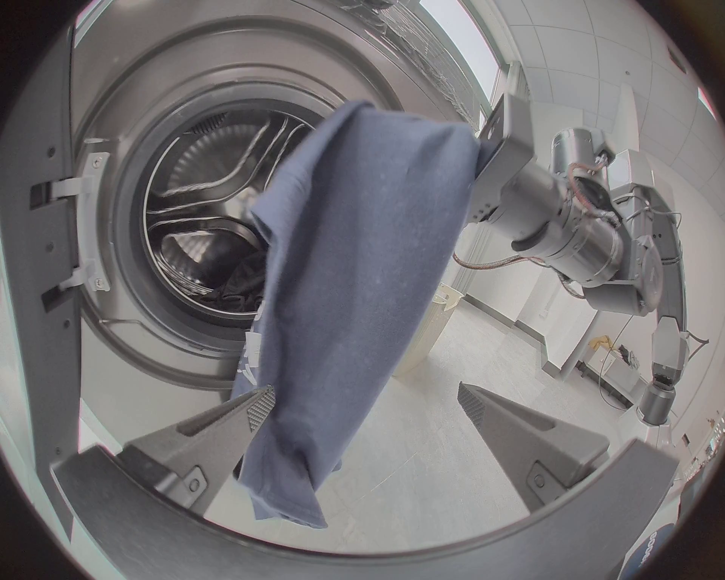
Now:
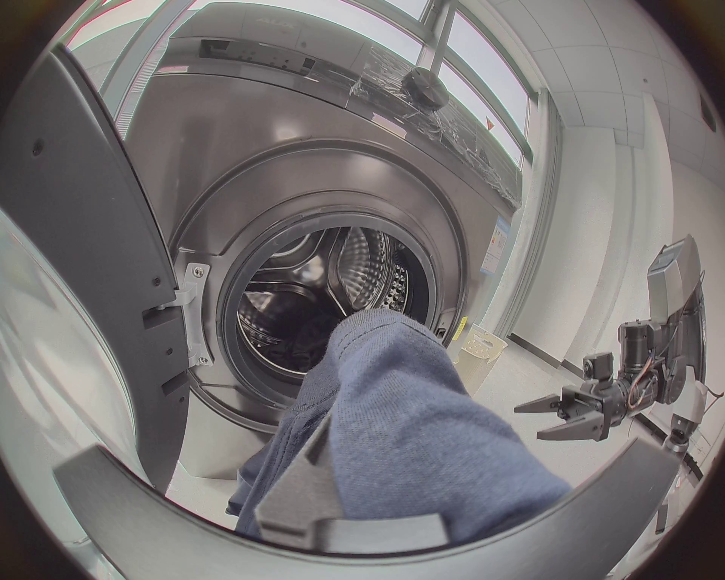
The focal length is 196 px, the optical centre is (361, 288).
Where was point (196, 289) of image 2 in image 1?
[92, 182]
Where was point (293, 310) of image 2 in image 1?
[228, 256]
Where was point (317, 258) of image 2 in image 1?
[257, 187]
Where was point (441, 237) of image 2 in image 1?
hidden
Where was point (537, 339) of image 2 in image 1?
[491, 300]
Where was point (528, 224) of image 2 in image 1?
hidden
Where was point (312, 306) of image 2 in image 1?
[249, 247]
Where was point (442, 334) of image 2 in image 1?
hidden
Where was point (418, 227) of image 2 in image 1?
hidden
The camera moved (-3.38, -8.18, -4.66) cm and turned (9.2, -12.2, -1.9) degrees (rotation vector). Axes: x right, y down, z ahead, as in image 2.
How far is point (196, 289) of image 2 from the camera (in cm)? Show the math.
In image 1: (92, 182)
Lens distortion: too large to triangulate
Depth ≈ 16.1 cm
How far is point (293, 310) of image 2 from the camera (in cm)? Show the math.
In image 1: (228, 256)
Lens distortion: too large to triangulate
Depth ≈ 52.1 cm
